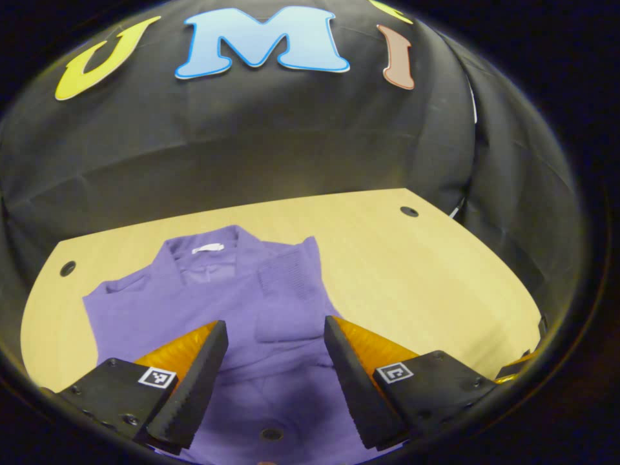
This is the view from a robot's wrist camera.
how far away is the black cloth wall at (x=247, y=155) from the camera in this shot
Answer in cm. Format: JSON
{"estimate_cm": 43.0}
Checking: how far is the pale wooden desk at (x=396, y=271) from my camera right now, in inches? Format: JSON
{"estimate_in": 13.6}
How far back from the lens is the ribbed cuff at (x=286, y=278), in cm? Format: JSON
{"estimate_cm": 25.2}
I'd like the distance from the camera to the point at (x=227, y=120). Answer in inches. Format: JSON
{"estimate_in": 14.2}
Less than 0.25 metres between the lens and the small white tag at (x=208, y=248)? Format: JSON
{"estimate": false}
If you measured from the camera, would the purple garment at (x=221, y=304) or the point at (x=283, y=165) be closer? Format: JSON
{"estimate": "purple garment at (x=221, y=304)"}
